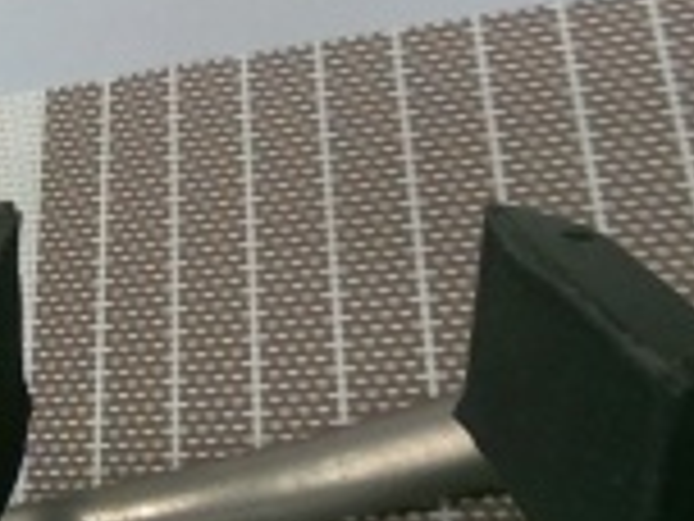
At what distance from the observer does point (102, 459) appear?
0.497 ft

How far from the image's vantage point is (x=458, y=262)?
0.15 m

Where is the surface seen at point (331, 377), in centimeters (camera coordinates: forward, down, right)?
(15.1, 1.7, -0.3)

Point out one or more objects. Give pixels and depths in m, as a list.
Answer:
- striped placemat (294, 166): 0.164 m
- metal knife handle (362, 473): 0.140 m

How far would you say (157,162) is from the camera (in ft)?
0.55

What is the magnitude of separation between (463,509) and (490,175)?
1.97 inches

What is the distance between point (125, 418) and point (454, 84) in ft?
0.24

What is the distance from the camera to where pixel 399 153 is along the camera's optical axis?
161 millimetres

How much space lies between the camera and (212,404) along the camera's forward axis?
15.2 cm

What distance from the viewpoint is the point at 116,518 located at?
143 millimetres

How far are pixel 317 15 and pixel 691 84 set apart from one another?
0.196 feet

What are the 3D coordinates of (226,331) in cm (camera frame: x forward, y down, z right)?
(15.6, 1.1, -1.9)

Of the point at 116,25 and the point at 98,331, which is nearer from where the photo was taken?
the point at 98,331

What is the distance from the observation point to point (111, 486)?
146 millimetres

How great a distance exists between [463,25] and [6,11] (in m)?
0.09

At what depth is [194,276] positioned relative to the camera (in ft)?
0.52

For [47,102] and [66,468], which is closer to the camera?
[66,468]
